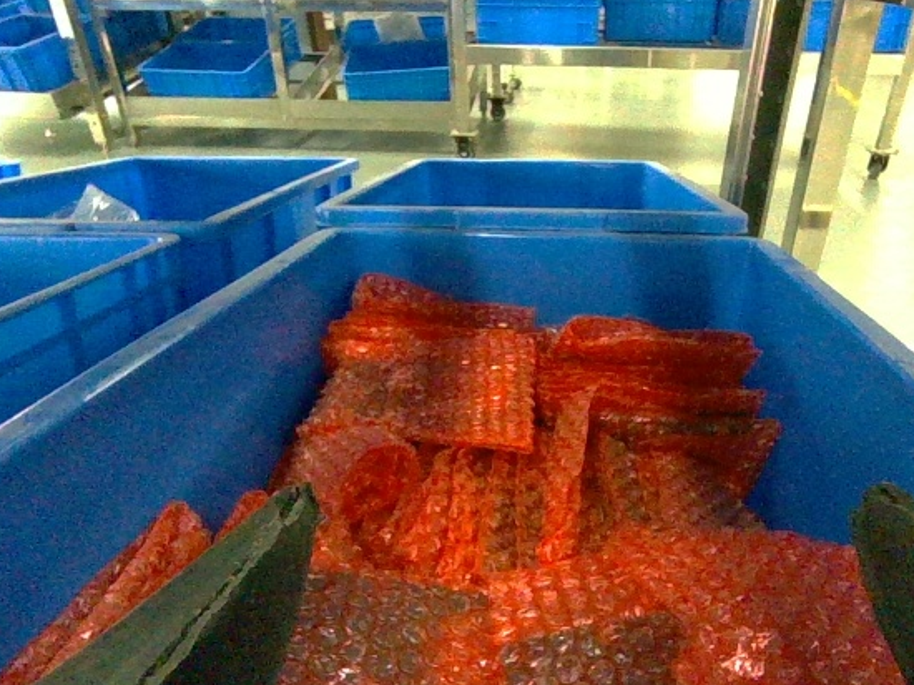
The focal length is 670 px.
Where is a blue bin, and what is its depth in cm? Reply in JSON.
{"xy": [238, 210], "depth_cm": 59.5}
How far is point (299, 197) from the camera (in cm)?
74.8
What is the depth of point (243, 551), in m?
0.080
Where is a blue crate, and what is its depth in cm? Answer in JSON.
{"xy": [434, 193], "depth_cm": 93.6}
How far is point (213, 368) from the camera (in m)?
0.328
